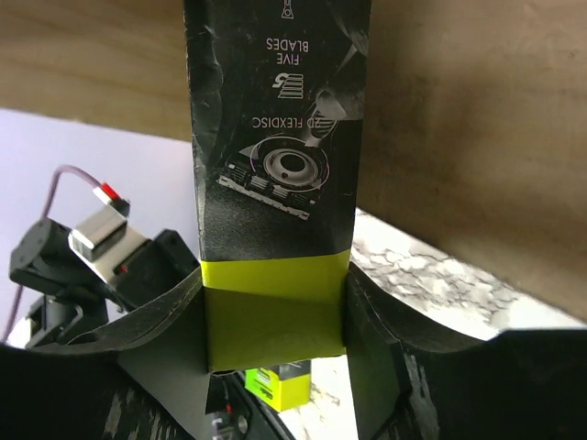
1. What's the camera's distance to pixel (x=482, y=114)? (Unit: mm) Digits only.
121
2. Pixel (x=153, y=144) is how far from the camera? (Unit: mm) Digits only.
793
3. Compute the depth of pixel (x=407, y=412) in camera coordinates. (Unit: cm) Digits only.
6.2
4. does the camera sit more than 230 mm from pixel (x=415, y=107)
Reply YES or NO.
NO.
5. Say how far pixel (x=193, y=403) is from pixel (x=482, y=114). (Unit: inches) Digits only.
5.0
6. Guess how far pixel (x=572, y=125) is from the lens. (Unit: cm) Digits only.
10.0
